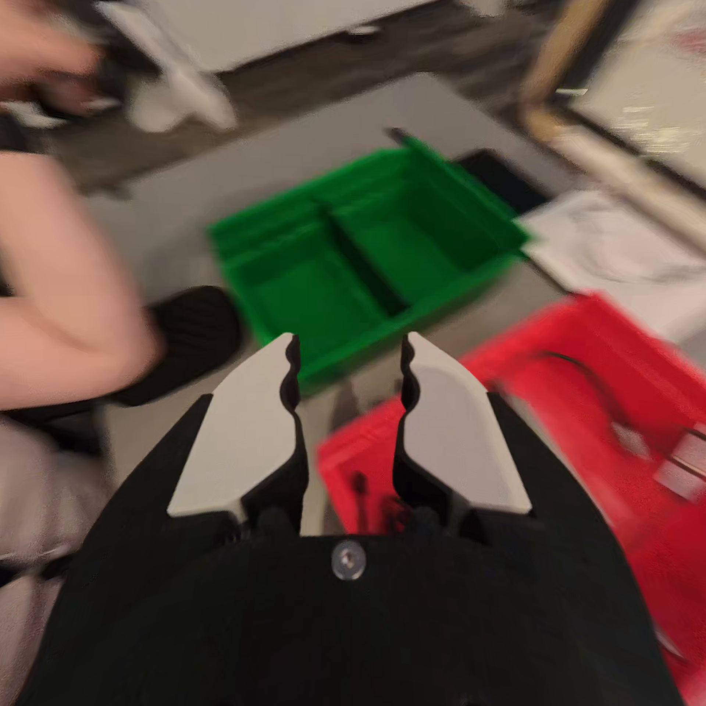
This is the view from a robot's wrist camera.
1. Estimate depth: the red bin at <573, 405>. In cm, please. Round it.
32 cm from the camera.
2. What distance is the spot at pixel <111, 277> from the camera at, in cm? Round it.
Around 28 cm.
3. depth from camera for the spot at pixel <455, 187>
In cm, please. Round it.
Maybe 35 cm.
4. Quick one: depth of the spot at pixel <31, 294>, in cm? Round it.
25 cm.
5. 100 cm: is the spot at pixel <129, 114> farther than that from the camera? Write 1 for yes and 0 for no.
1
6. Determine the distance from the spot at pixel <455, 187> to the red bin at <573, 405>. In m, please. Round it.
Roughly 0.28 m.
